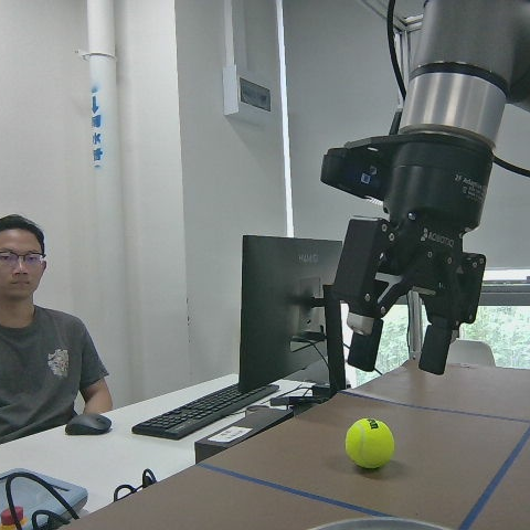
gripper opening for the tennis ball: 3 inches
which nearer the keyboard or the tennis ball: The tennis ball
